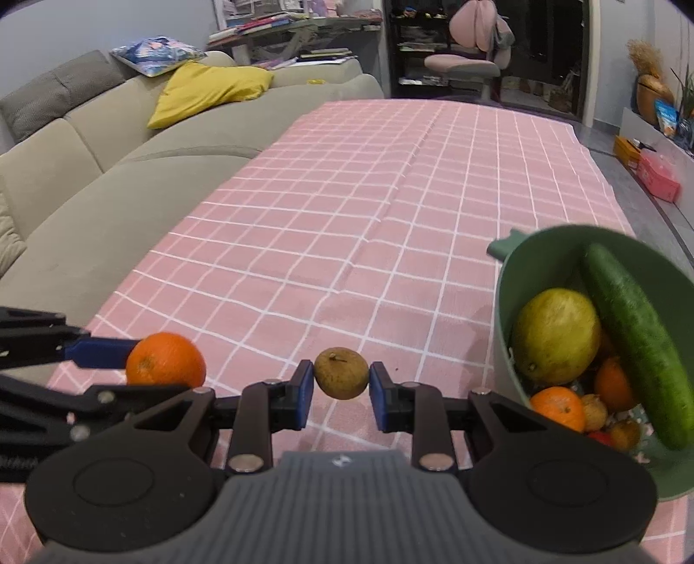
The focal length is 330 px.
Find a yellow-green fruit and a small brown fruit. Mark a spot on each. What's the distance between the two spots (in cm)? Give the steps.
Yellow-green fruit: pixel (558, 335), depth ≈ 16.3 cm
Small brown fruit: pixel (342, 378), depth ≈ 12.7 cm
Difference in the image plane ≈ 12.9 cm
Depth difference = 16.3 - 12.7 = 3.6 cm
Straight-line distance = sqrt(difference in the image plane^2 + depth difference^2) = sqrt(12.9^2 + 3.6^2) = 13.4 cm
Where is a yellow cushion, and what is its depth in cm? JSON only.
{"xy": [208, 89], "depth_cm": 96.7}
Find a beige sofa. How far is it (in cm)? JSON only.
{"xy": [109, 174], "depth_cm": 72.1}
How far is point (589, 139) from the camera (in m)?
1.633
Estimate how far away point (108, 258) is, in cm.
40.3
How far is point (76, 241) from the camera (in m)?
0.453
